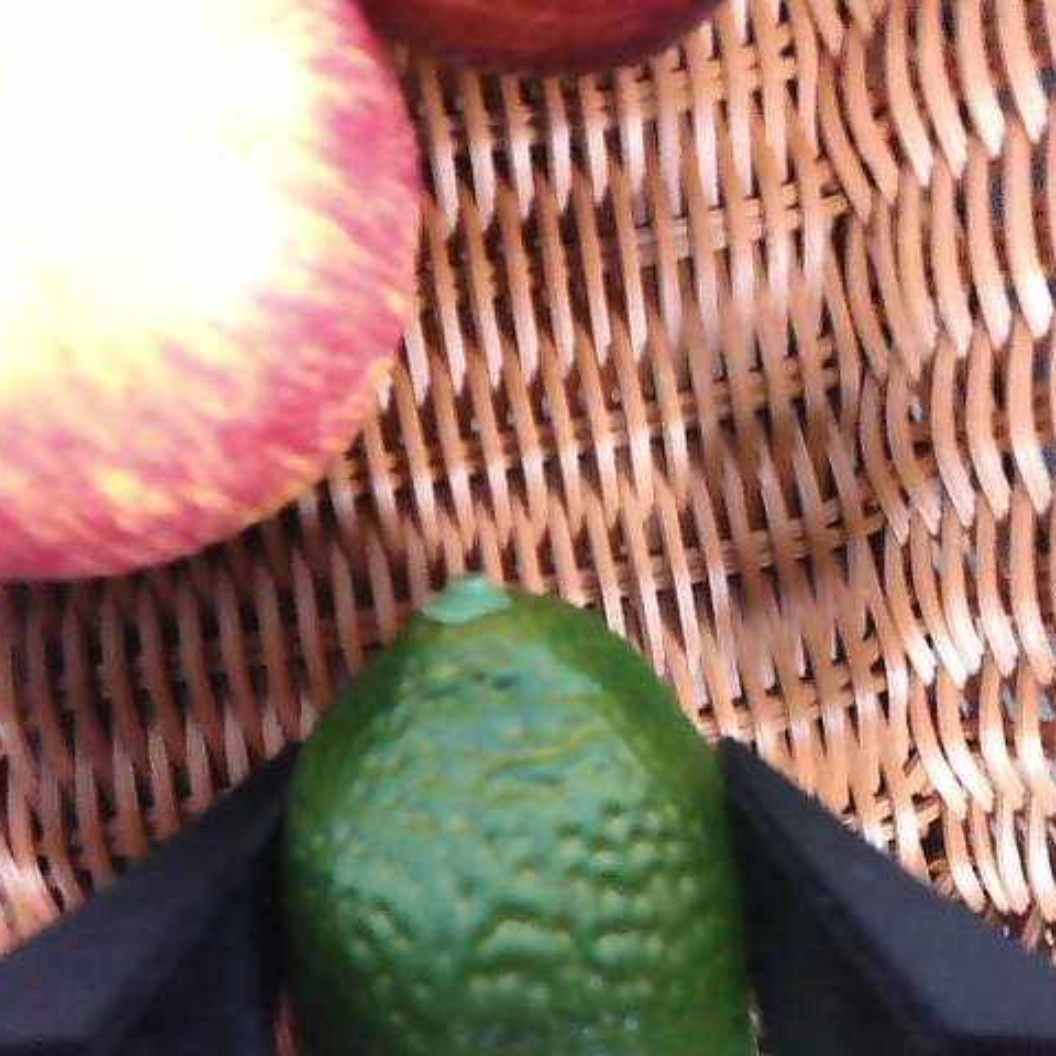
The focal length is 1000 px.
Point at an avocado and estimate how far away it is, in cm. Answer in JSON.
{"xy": [511, 861], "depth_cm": 8.3}
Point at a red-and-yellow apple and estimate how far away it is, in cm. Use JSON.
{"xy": [62, 289], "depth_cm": 7.4}
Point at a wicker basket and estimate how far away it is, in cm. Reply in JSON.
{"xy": [852, 441], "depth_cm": 14.7}
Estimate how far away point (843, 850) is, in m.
0.09
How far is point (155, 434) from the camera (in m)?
0.08
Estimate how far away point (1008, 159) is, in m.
0.12
